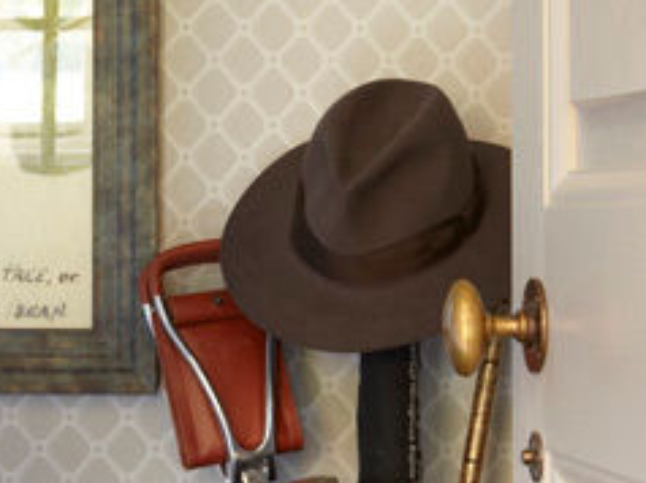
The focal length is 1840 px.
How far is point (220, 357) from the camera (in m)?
2.32
